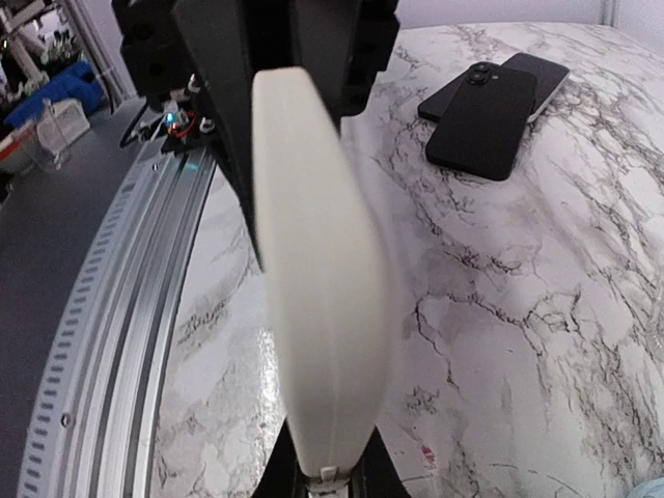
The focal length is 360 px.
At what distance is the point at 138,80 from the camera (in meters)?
0.105

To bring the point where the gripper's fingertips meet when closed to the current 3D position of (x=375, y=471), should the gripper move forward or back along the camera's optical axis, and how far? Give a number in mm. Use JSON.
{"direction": "back", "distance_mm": 29}

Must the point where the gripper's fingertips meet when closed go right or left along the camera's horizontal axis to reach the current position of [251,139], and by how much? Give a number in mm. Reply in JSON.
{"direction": "left", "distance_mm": 19}

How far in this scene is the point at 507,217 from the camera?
8.56 inches

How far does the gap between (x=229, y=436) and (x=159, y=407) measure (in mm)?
52

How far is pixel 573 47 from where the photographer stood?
393 mm

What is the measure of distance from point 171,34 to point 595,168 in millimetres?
301

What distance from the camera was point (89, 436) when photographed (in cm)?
17.4

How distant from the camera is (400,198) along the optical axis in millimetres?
250

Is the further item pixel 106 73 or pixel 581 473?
pixel 106 73

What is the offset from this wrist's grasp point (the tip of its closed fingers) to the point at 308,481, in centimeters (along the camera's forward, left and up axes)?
(-2.6, 0.4, 0.0)

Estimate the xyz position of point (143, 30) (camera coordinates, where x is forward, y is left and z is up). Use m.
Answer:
(0.089, 0.057, 0.068)

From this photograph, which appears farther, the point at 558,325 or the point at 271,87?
the point at 558,325

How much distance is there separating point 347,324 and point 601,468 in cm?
17.1

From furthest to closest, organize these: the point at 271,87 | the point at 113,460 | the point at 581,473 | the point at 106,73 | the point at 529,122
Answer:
the point at 106,73 → the point at 529,122 → the point at 113,460 → the point at 581,473 → the point at 271,87

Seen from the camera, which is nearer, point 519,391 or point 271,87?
point 271,87

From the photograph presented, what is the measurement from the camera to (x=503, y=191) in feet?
0.763

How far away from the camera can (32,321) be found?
254 millimetres

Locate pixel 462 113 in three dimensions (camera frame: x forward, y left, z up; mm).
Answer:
(276, -118, 113)

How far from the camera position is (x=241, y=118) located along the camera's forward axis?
8.3 cm

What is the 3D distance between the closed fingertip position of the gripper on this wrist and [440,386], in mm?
88

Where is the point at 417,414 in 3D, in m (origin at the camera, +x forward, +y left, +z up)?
(0.153, -0.045, -0.079)

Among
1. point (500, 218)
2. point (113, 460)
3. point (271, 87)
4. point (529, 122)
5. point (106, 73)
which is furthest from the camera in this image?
point (106, 73)

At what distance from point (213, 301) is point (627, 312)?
0.257 m

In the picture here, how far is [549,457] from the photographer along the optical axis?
121 millimetres

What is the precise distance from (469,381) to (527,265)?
0.269 ft

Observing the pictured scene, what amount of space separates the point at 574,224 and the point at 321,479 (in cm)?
22.6
